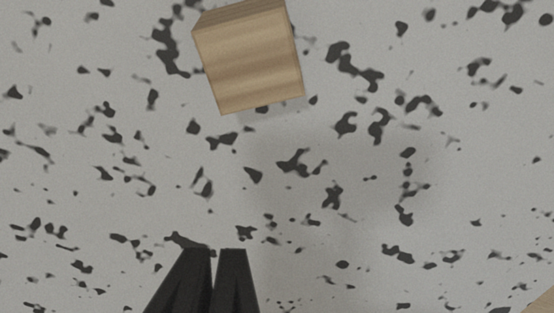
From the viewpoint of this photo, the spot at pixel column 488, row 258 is 20.7 centimetres away.
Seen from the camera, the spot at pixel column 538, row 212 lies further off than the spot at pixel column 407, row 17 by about 4.5 centimetres.
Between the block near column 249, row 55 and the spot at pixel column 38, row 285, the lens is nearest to the block near column 249, row 55.
